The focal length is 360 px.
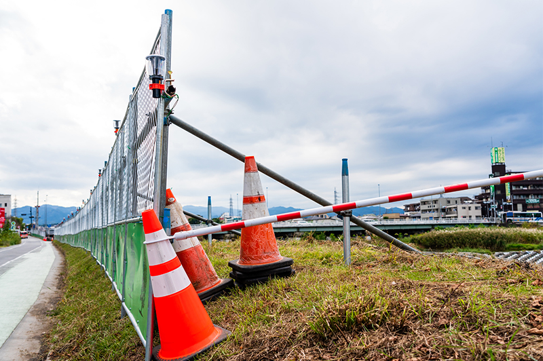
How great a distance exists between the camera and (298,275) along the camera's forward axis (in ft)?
14.0

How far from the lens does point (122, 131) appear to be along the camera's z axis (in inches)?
262

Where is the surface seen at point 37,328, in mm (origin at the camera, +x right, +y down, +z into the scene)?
(-3716, 2346, 5711)

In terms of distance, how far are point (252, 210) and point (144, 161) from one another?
1.49 meters

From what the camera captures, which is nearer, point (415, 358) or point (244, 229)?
point (415, 358)

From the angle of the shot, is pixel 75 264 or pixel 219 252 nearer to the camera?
pixel 219 252

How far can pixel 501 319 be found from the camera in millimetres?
2174

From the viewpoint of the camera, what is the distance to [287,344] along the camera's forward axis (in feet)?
8.34

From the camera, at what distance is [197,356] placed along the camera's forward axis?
9.31 ft

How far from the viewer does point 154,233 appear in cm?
308

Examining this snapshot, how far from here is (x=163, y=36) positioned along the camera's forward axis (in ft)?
12.2

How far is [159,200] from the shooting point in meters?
3.51

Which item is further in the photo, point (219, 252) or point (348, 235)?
point (219, 252)

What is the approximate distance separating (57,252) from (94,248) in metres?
17.1

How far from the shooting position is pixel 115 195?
22.7ft

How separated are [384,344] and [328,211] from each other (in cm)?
121

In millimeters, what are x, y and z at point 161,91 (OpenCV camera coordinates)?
(-1074, -869, 3498)

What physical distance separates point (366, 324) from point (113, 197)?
6946 millimetres

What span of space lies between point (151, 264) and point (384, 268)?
8.95 ft

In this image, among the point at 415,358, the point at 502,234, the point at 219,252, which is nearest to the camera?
the point at 415,358

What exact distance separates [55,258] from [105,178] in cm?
1227

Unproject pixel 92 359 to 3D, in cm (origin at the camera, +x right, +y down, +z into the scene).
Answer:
(-188, 189, 378)

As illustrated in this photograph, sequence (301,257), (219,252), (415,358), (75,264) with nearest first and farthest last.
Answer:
(415,358)
(301,257)
(219,252)
(75,264)
